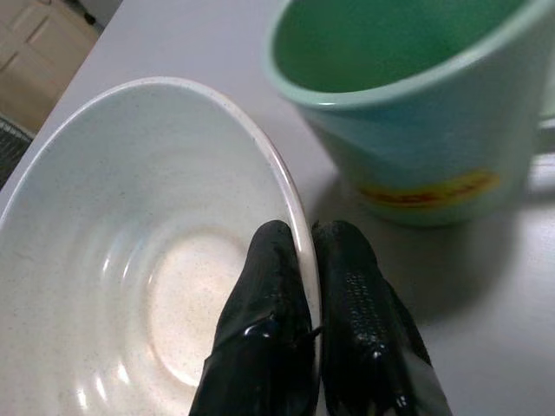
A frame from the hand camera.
(1) Not the pixel distance, the real one: how far is the point at (x=336, y=318) from the bowl near (x=130, y=259) (millimeters)? Digits only.
Solution: 137
(2) Depth reading at the bowl near (x=130, y=259) (millimeters)? Digits only.
Solution: 172
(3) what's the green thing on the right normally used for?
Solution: holding drinks
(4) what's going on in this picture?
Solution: a black two-fingered gripper has its fingers on either side of a pale bowl's rim, with a green cup sitting beside it on a light surface.
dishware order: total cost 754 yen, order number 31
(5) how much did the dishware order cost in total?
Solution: the dishware order cost 754 yen in total.
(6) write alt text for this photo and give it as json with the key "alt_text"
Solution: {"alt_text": "black gripper fingers on either side of the rim of a speckled off-white bowl, next to a light green cup on a pale surface"}
